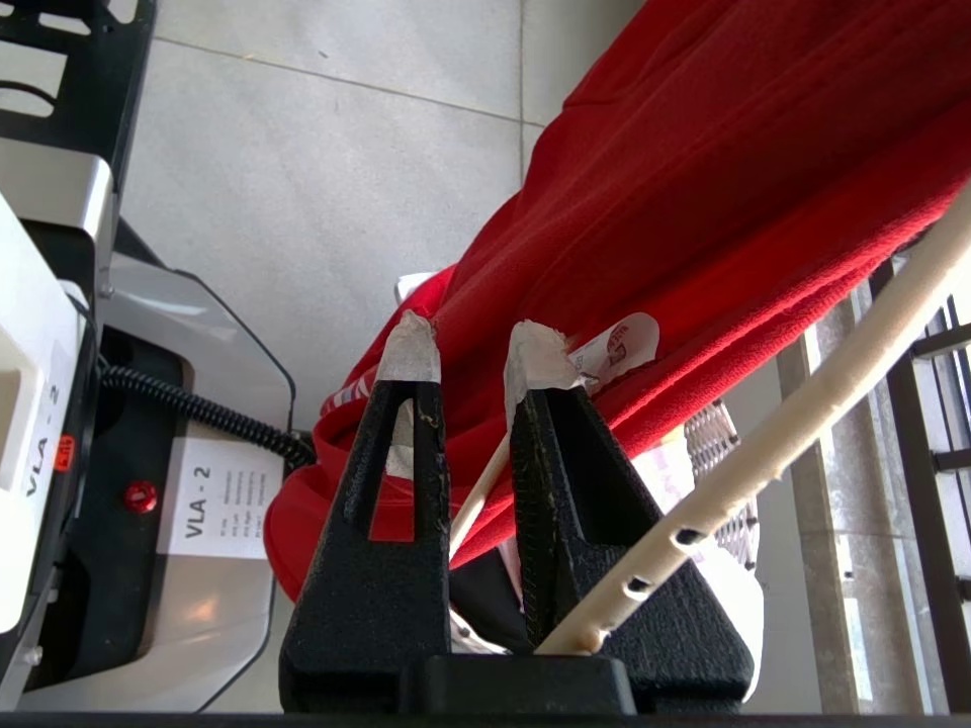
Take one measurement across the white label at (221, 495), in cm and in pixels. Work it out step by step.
Actual size: about 10.2 cm
Edges: (213, 556), (230, 440)
Apparent size = sqrt((230 - 213)^2 + (556 - 440)^2) = 117 px
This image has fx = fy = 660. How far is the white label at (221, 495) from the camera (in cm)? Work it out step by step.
Depth = focal length * actual size / apparent size = 660 * 10.2 / 117 = 57.5 cm
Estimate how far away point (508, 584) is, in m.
0.548
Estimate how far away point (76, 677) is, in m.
0.523
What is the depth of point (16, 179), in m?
0.399
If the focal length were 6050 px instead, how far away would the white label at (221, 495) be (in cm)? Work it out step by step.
Depth = focal length * actual size / apparent size = 6050 * 10.2 / 117 = 527.4 cm
